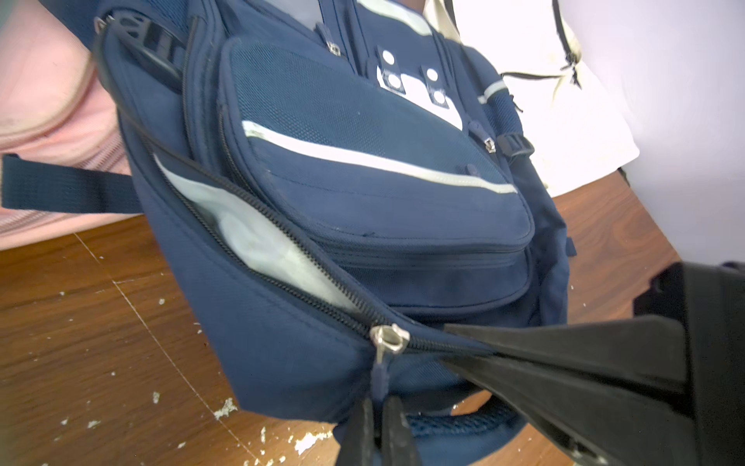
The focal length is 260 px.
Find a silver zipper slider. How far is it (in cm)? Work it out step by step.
Pixel: (389, 337)
Edges: (375, 345), (409, 337)
Size in pixels = √((409 − 375)² + (345 − 337)²) = 35 px
Physical size ≈ 1.3 cm
Depth = focal length × physical size ÷ size in pixels = 260 × 1.3 ÷ 35 = 9.7 cm
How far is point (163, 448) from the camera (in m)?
0.161
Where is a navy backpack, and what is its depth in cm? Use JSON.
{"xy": [345, 201], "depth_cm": 13.3}
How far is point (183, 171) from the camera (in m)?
0.102
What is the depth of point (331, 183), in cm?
13.4
